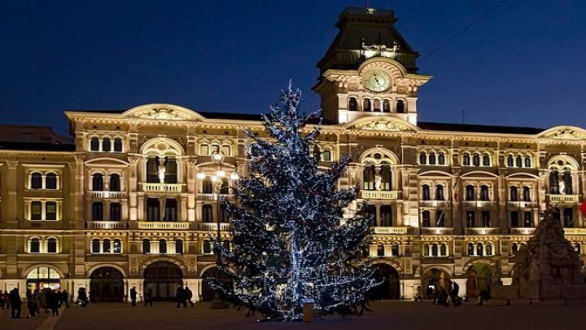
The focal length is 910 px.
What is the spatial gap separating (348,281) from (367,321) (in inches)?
65.7

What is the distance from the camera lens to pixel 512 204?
78.9m

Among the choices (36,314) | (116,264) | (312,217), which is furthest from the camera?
(116,264)

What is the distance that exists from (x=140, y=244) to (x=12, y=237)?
9.33 meters

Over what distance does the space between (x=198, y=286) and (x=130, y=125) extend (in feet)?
43.9

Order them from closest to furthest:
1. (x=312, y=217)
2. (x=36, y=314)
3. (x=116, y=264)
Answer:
1. (x=312, y=217)
2. (x=36, y=314)
3. (x=116, y=264)

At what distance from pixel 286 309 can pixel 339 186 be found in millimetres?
39947

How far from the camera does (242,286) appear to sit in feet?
115

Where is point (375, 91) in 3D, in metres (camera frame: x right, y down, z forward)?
(6.93, -6.14, 76.56)

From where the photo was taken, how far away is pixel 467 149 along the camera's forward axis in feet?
256

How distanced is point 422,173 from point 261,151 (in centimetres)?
4245

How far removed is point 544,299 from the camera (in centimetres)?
5153

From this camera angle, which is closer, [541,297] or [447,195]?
[541,297]

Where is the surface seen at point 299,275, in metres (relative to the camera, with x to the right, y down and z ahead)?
(0.23, 4.17, 34.62)

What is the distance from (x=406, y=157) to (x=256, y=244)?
42.3 metres

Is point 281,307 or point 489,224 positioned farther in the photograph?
point 489,224

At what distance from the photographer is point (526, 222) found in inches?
3120

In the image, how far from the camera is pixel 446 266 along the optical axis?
76375 mm

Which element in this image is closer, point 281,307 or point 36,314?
point 281,307

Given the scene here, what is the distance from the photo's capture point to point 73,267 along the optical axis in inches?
2670

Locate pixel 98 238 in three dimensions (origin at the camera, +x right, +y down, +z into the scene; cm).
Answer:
(-1463, 552, 6881)

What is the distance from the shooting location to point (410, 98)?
7775 centimetres

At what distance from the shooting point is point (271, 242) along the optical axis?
34562mm
